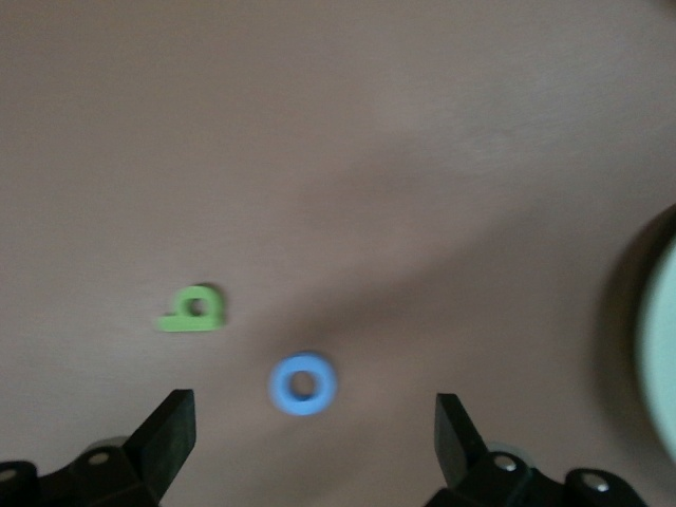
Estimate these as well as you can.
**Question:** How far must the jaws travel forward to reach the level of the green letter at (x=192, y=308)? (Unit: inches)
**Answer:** 2.4

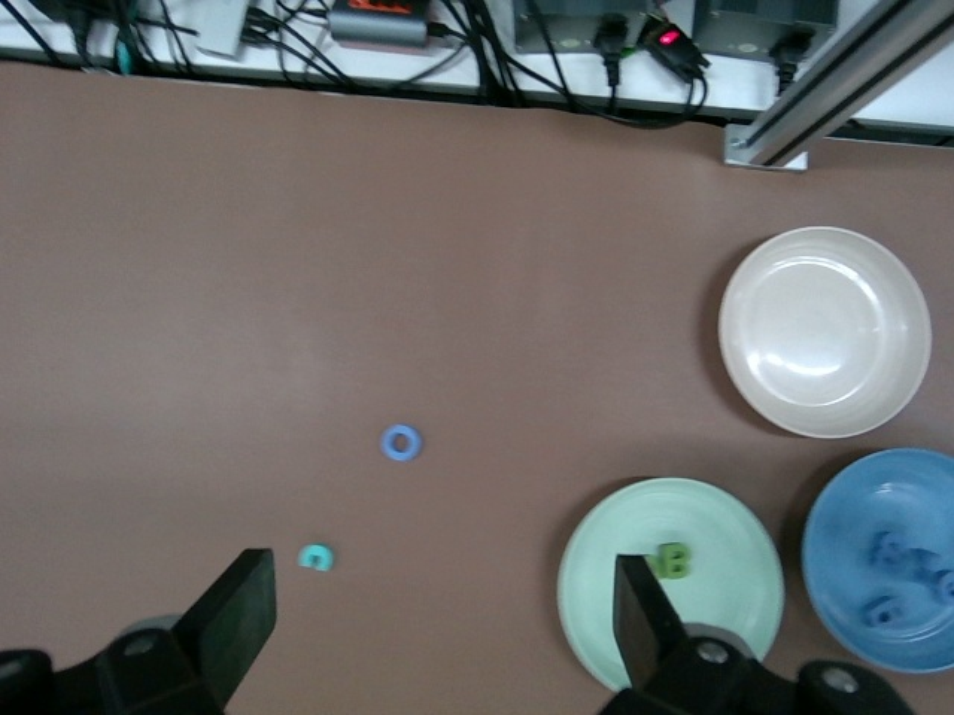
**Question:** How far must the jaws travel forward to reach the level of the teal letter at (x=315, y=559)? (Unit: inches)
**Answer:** 13.6

